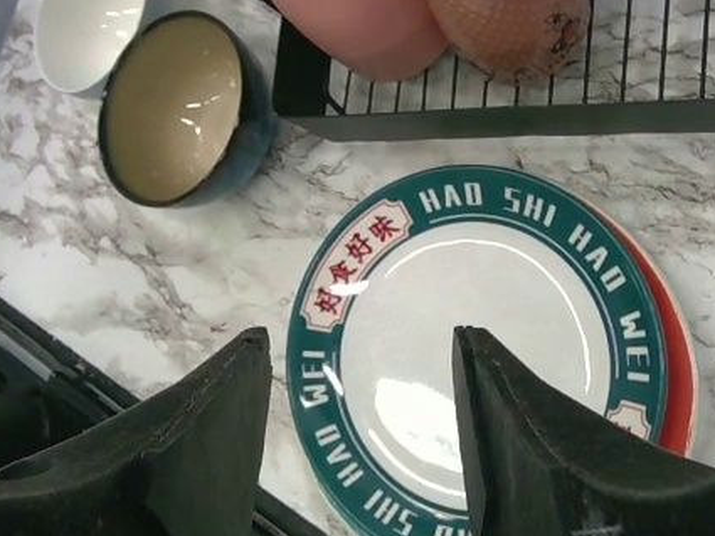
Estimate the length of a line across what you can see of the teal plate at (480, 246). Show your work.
Actual span ≈ 20.0 cm
Edges: (323, 487), (610, 229)
Span in pixels = sqrt((610 - 323)^2 + (487 - 229)^2) = 386 px
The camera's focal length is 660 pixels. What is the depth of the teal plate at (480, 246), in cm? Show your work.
Distance from the camera = focal length * actual span / span in pixels = 660 * 20.0 / 386 = 34.2 cm
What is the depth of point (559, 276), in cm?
32.3
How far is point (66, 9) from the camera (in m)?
0.488
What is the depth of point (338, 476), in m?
0.355
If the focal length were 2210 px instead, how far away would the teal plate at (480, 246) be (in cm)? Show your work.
Distance from the camera = focal length * actual span / span in pixels = 2210 * 20.0 / 386 = 114.5 cm
